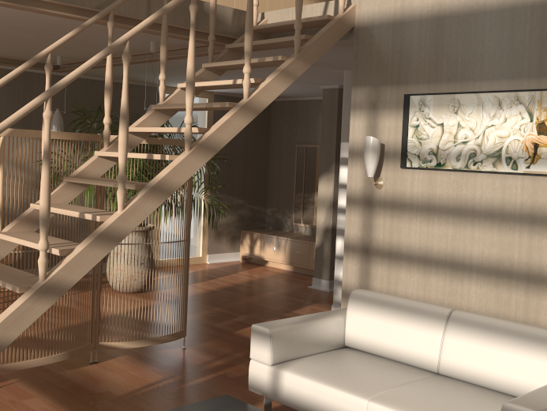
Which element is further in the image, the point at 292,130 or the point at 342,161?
the point at 292,130

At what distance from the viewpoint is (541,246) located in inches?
154

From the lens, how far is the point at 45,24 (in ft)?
17.9

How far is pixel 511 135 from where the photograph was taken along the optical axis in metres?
4.01

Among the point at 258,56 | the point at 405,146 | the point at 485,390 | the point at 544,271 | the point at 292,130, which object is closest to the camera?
the point at 485,390

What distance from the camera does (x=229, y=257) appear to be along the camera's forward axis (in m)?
10.2

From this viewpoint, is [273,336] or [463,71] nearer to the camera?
[273,336]

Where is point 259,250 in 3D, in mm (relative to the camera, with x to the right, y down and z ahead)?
(-197, 624, 9876)

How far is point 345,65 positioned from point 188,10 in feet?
5.65

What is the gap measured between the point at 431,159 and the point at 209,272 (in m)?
5.24

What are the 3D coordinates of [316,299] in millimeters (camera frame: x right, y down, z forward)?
(477, 1031, 7687)

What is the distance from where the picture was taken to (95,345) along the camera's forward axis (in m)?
5.14

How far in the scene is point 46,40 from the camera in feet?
20.6

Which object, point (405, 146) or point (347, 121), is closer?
point (405, 146)

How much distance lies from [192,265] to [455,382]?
636 cm

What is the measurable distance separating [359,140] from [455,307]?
133 cm

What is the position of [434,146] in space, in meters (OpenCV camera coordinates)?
(1.03, -0.37, 4.41)

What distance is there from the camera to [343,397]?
140 inches

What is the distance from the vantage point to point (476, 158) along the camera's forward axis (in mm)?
4189

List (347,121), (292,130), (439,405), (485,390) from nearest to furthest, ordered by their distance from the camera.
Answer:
(439,405), (485,390), (347,121), (292,130)

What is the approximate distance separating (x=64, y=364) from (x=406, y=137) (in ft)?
9.46

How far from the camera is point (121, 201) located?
12.4 ft

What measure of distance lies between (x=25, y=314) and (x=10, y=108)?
16.5 ft
